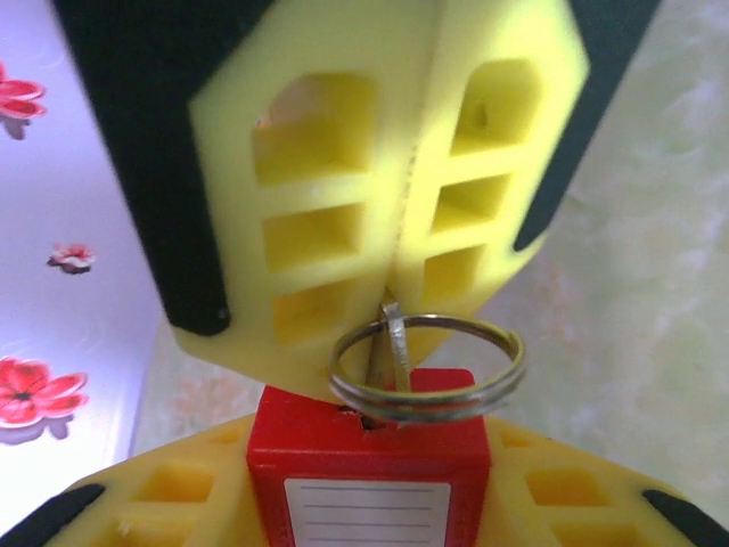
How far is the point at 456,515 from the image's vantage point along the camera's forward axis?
73 mm

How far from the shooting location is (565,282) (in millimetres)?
186

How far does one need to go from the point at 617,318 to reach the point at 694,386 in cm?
3.2

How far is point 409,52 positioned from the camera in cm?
3.5

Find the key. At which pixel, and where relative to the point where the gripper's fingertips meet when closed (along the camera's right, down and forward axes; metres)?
(393, 337), offset (0.003, -0.021, -0.036)

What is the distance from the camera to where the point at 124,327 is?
1.797 ft

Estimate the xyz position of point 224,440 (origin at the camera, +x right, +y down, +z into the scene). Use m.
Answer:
(-0.025, 0.030, 0.079)

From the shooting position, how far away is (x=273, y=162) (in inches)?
1.62

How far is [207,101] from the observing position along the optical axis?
0.031 m

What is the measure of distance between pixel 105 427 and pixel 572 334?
1.779 feet

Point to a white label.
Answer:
(367, 513)

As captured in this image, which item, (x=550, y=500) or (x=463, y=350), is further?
(x=463, y=350)

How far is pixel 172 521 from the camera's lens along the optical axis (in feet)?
0.189

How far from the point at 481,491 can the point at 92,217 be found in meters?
0.590

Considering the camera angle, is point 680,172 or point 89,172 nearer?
point 680,172

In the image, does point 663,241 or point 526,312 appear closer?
point 663,241

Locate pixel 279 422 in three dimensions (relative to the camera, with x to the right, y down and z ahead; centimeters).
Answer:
(-1.4, 2.5, 7.5)

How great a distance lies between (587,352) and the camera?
0.569 feet

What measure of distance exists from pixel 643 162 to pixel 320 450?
171mm
